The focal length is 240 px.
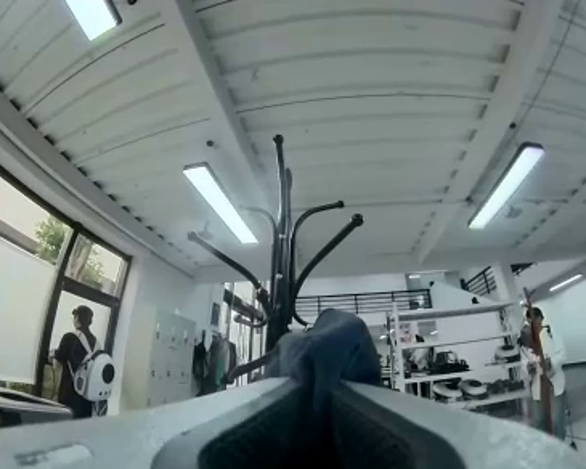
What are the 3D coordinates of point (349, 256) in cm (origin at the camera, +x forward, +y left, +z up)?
(367.6, -87.2, -33.2)

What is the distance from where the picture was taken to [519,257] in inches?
114.11

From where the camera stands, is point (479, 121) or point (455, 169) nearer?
point (479, 121)

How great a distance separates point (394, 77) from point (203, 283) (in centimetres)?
384.1

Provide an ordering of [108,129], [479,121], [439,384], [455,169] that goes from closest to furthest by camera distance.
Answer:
[479,121] → [108,129] → [455,169] → [439,384]

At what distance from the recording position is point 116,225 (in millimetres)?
2654

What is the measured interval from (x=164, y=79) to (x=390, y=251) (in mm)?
3374

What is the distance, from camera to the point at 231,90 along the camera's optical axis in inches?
60.03

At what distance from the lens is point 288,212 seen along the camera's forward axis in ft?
1.78

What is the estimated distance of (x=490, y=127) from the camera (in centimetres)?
142.3

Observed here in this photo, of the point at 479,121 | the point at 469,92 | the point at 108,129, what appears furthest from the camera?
the point at 108,129

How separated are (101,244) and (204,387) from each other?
8.693ft

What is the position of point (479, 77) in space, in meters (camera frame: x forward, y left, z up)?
(1.219, -1.202, 1.093)

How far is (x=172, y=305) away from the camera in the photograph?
342.5 cm

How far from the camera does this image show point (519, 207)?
73.75 inches

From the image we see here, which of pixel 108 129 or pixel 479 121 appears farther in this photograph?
pixel 108 129

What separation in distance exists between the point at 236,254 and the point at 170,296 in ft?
3.92

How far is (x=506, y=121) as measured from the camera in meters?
1.26

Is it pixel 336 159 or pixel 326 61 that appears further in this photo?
pixel 336 159

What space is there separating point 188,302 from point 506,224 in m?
4.95

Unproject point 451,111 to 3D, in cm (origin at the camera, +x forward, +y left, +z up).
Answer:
(148.3, -113.6, 93.7)

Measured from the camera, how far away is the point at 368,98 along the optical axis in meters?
1.52

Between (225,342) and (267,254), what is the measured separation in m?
1.89
